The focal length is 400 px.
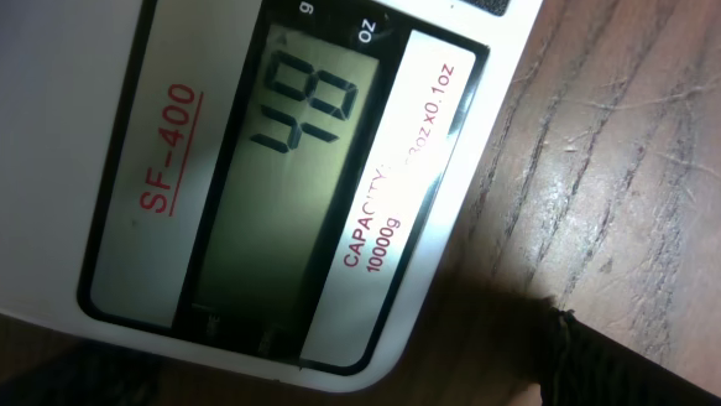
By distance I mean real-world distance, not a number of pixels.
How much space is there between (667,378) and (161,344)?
0.295ft

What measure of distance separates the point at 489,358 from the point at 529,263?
25 millimetres

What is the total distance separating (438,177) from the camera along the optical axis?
0.08 m

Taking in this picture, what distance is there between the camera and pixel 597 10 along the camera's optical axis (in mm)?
84

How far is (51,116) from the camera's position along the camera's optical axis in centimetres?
6.6

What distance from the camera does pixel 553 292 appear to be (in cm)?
9.5

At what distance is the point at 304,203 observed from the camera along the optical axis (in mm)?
74

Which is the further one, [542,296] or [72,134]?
[542,296]

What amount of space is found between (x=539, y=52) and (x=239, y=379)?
100 mm

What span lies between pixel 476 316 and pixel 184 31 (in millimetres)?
84

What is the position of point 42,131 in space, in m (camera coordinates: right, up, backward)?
(-0.054, 0.012, -0.066)

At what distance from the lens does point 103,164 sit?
0.07 metres

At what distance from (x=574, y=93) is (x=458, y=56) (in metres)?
0.03

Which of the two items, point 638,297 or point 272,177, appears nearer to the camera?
point 272,177

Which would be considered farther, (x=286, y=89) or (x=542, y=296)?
(x=542, y=296)

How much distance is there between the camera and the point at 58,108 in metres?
0.07

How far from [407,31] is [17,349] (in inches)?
4.32

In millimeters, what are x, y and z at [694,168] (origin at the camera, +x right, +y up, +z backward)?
(75, 8, -91)

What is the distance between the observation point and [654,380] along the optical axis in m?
0.07

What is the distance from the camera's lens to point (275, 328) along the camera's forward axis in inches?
3.11

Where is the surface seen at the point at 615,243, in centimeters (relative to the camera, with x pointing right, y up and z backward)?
(5.9, -0.9, -9.3)
